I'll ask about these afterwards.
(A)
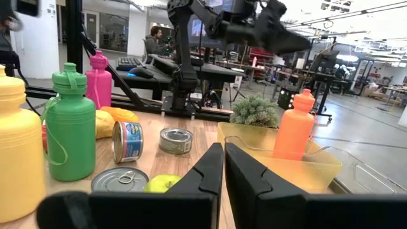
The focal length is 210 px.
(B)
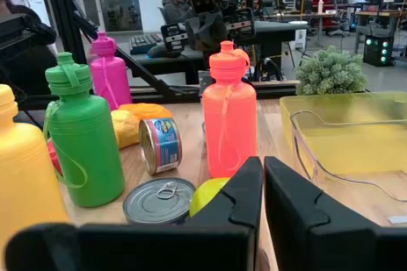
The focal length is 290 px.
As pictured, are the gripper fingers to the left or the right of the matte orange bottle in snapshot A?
Left
